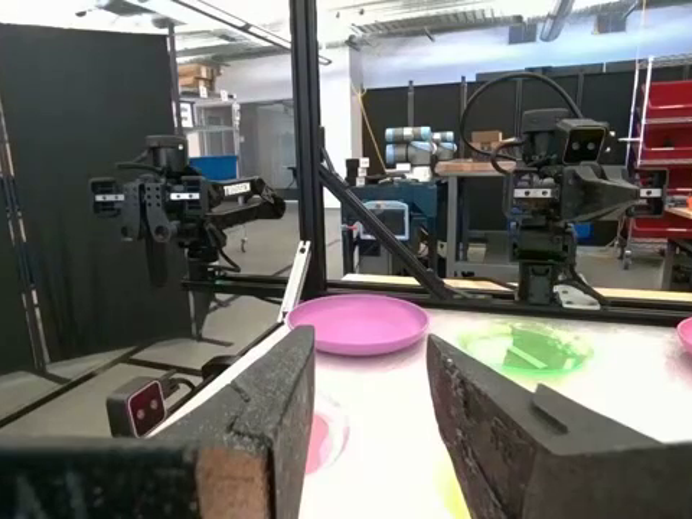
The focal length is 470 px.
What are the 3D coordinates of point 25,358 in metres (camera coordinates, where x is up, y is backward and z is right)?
(-0.513, -2.299, -1.665)

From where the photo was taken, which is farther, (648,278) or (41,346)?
(648,278)

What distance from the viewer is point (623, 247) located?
3769mm

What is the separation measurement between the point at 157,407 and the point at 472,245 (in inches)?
121.83

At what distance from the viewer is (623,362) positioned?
0.550m

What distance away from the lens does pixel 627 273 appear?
3.349 m

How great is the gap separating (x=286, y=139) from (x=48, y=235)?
129.80 inches

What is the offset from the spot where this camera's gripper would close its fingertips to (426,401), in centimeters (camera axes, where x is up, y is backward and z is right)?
(-12.2, -35.8, 7.5)

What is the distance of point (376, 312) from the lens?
2.283 ft

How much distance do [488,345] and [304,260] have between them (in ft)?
1.031

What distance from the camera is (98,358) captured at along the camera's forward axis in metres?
2.504

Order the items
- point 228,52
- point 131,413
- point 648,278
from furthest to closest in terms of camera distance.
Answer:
point 228,52, point 648,278, point 131,413

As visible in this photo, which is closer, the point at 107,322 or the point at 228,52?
the point at 107,322

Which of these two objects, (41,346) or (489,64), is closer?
(41,346)

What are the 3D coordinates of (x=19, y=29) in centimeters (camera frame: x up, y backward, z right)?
(111.0, -213.9, -157.6)

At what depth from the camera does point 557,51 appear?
4.392 meters

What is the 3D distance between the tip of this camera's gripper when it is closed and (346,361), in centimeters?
46.1

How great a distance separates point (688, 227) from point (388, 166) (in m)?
1.931

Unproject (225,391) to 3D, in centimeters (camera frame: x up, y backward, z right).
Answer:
(-2.1, -7.2, -1.9)

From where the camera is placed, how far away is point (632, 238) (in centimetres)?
357.7

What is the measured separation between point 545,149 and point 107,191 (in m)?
0.588

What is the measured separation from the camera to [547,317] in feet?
2.258

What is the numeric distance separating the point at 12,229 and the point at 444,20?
4127 mm

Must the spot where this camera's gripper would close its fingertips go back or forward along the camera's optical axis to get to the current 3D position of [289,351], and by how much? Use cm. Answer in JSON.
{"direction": "back", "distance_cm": 2.0}

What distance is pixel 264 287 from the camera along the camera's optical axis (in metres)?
0.840

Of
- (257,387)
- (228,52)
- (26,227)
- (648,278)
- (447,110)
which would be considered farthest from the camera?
(228,52)

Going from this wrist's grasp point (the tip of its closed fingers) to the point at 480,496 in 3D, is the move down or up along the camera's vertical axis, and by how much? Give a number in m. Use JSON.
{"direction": "down", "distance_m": 0.020}
